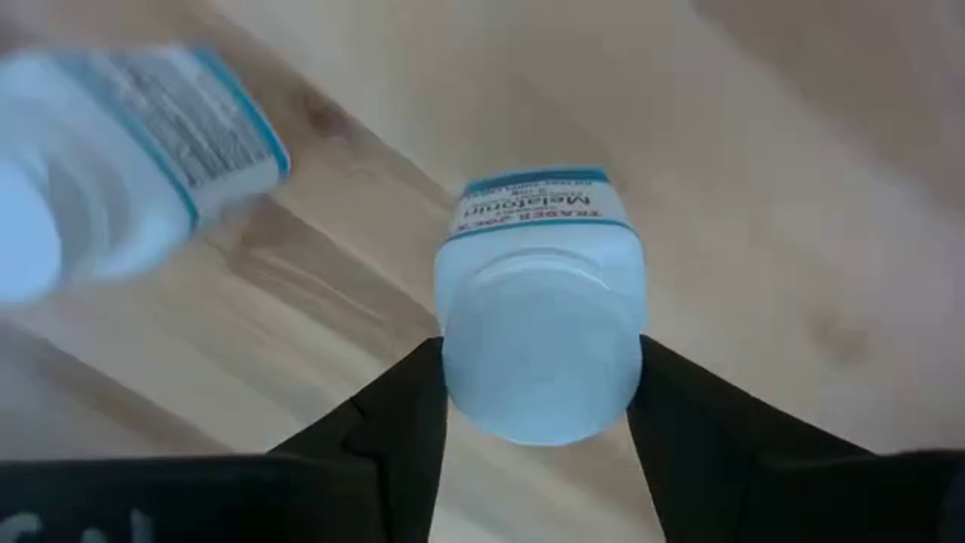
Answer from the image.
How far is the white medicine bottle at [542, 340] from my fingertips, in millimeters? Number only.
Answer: 24
